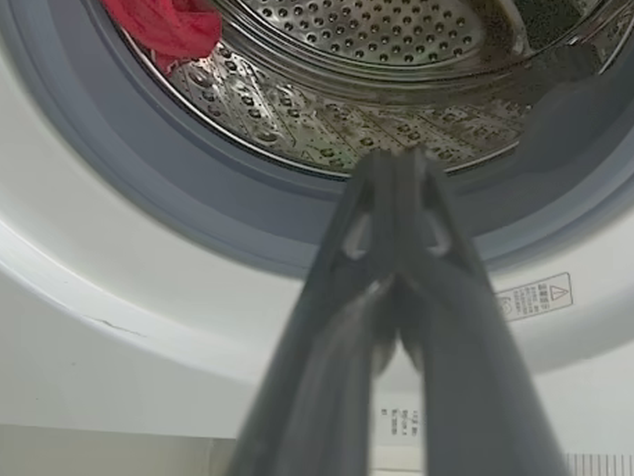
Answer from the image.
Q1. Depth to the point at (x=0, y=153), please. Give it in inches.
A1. 15.2 inches.

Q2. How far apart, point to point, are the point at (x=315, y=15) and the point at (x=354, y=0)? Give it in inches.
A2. 1.8 inches.

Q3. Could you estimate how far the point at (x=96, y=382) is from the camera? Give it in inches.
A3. 18.5 inches.

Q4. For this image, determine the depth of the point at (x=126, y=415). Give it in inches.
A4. 19.4 inches.

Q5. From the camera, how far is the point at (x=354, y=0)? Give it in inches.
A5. 27.0 inches.

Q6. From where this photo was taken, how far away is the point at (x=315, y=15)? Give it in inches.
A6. 27.8 inches.

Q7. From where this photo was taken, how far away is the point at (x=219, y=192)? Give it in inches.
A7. 15.9 inches.

